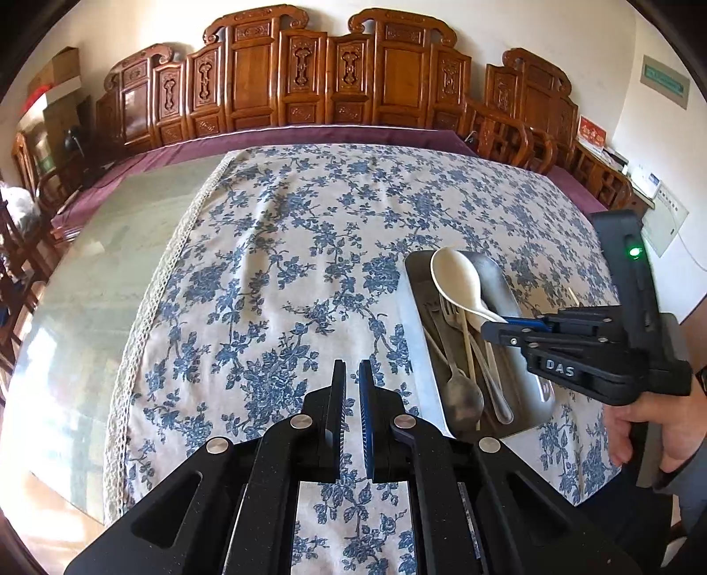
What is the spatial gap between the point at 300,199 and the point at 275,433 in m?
0.432

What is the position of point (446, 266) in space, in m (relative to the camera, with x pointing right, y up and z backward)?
(0.087, 0.032, -0.242)

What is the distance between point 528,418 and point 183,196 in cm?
68.1

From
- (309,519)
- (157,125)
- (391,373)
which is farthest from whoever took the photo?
(157,125)

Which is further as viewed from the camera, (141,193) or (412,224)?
(141,193)

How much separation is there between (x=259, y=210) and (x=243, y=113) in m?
1.031

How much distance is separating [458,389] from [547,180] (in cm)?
83.9

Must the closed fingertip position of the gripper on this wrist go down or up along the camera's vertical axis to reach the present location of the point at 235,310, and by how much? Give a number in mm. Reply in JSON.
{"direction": "up", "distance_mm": 24}

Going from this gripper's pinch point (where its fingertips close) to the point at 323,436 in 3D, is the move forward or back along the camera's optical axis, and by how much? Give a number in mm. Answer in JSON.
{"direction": "back", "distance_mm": 53}

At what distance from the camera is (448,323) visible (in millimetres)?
299

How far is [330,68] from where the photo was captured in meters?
0.908

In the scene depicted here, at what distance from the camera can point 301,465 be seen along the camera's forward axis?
67mm

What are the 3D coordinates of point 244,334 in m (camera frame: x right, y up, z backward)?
(-0.119, -0.037, -0.280)

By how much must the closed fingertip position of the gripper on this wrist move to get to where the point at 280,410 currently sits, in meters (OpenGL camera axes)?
(-0.067, -0.067, -0.103)

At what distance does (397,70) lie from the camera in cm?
92.3

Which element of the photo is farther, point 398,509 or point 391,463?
point 398,509

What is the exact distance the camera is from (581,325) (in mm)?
167

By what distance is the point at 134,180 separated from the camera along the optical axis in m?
0.532

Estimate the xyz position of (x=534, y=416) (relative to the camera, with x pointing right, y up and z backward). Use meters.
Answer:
(0.192, -0.122, -0.223)

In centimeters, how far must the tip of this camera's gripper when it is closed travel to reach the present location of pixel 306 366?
14.4

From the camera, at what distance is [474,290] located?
23.9 centimetres

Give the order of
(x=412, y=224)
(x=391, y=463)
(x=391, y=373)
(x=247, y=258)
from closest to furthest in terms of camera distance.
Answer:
1. (x=391, y=463)
2. (x=391, y=373)
3. (x=247, y=258)
4. (x=412, y=224)

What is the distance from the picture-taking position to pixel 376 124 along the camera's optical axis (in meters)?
1.104

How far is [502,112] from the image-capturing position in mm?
1030

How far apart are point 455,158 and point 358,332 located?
0.603m

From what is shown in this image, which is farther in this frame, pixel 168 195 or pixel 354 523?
pixel 168 195

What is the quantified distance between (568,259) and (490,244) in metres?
0.200
